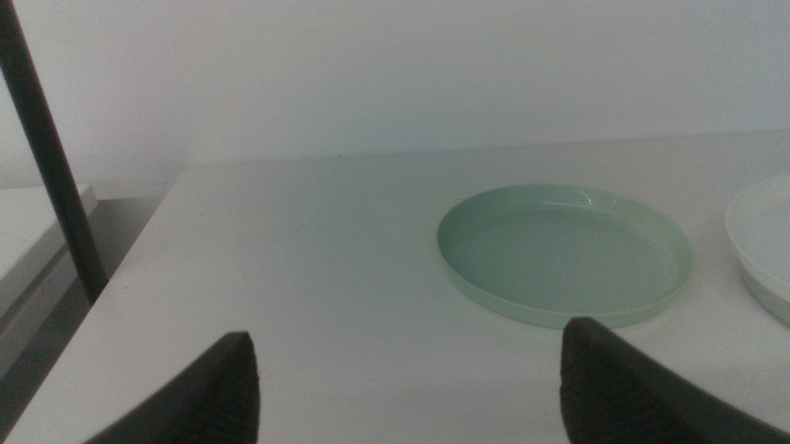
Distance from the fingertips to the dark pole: thirty-five centimetres.
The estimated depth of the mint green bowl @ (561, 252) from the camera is forty-four centimetres.
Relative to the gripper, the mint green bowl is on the right.
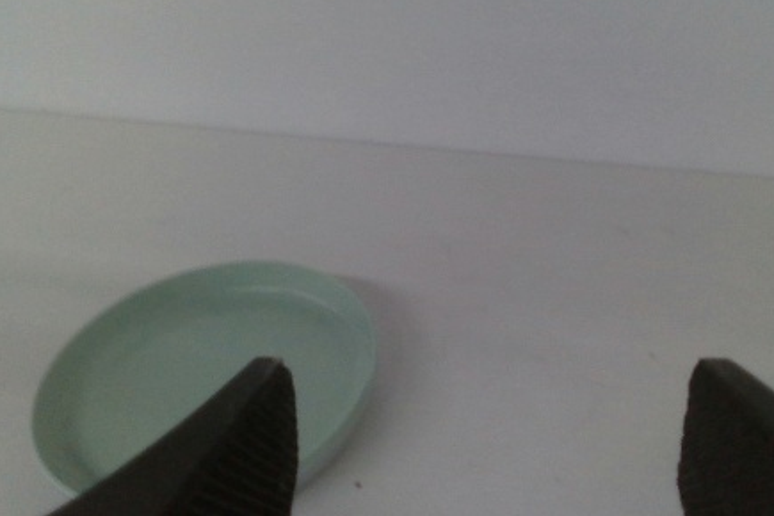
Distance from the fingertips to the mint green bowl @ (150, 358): forty-three centimetres.
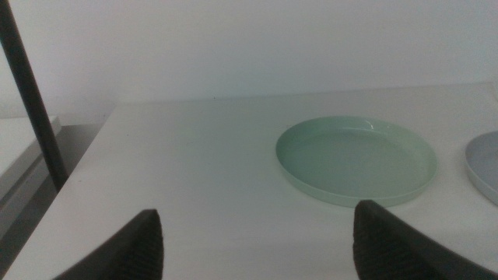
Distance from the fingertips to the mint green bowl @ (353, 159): thirty-four centimetres.
